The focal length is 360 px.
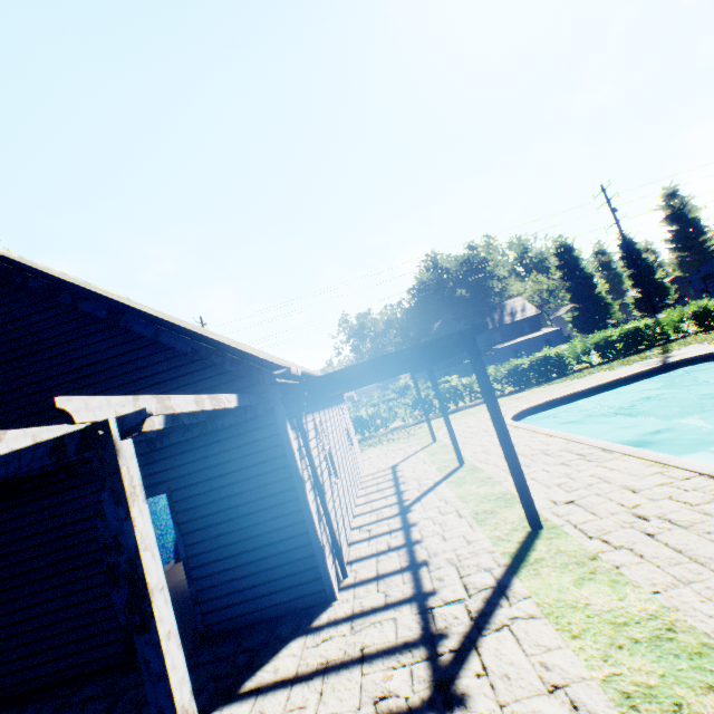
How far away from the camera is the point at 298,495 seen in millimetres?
5336

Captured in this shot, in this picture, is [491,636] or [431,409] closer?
[491,636]

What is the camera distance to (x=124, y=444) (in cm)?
237

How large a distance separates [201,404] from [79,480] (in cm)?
359

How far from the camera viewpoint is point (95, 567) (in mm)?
5402

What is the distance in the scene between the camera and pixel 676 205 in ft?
249

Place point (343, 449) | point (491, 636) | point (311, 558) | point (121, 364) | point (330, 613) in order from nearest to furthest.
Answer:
1. point (491, 636)
2. point (330, 613)
3. point (311, 558)
4. point (121, 364)
5. point (343, 449)

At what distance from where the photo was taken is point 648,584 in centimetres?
361

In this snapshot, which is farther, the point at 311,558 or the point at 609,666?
the point at 311,558

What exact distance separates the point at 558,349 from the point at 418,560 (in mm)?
22166

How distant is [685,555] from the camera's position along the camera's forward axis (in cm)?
384

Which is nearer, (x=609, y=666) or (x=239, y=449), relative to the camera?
(x=609, y=666)

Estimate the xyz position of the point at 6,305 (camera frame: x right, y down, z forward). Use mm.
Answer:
(-5801, -858, 5902)

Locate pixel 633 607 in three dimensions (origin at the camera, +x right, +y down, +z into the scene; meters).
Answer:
(2.62, 2.38, 3.39)

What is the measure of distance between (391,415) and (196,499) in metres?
18.8

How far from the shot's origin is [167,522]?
9.66m

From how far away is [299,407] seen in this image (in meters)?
6.01

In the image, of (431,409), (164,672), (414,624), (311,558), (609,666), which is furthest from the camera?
(431,409)

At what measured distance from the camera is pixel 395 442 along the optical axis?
17969 mm

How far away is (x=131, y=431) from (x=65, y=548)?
4.94m

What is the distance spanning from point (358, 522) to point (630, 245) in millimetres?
73264

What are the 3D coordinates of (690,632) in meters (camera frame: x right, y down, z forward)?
(2.77, 2.29, 2.97)

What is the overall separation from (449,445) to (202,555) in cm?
969
